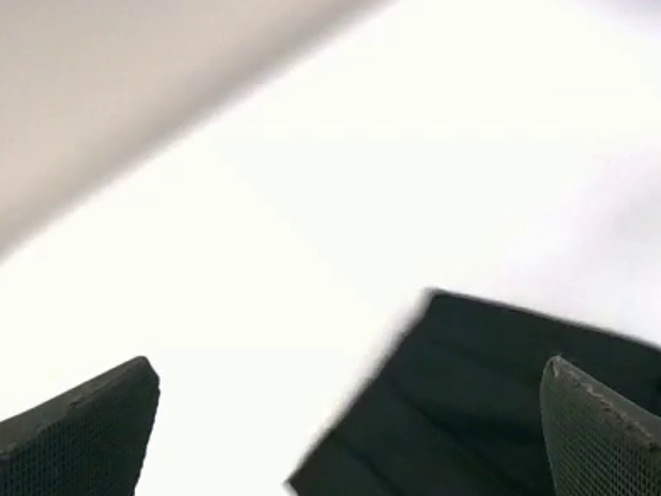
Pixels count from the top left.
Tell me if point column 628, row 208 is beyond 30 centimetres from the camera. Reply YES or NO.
YES

